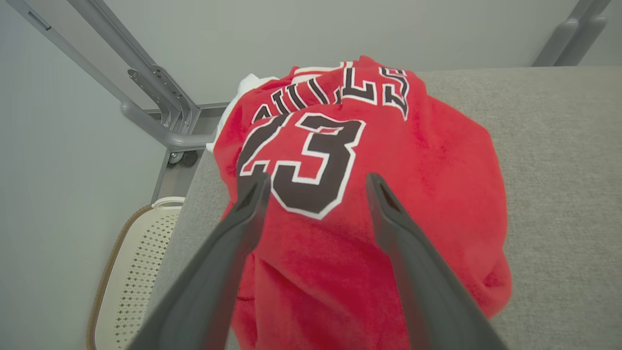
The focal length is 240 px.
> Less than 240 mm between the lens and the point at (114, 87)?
No
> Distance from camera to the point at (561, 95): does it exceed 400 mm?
No
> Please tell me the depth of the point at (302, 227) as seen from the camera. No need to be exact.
Around 126 mm
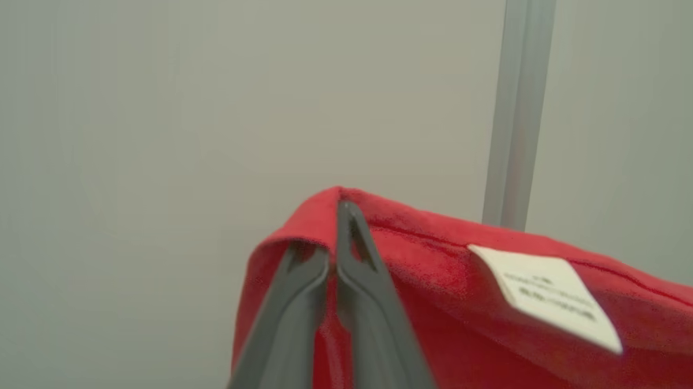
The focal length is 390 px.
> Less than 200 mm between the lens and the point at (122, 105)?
No
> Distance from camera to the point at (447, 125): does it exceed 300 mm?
Yes
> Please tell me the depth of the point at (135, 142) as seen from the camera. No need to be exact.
Around 295 mm
